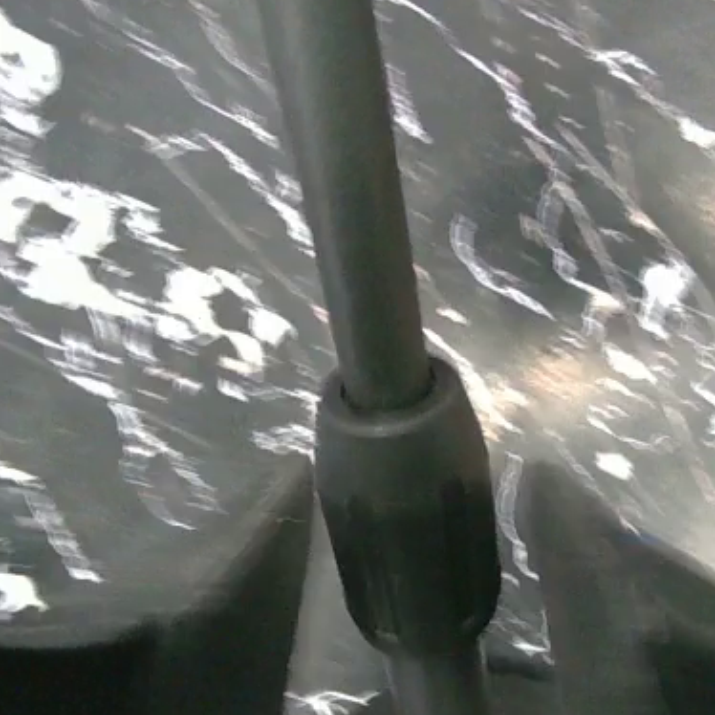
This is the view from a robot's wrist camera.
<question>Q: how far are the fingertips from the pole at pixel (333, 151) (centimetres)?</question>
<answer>8 centimetres</answer>
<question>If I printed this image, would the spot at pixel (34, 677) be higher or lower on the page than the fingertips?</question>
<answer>lower</answer>
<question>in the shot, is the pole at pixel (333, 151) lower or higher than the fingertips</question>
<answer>higher</answer>
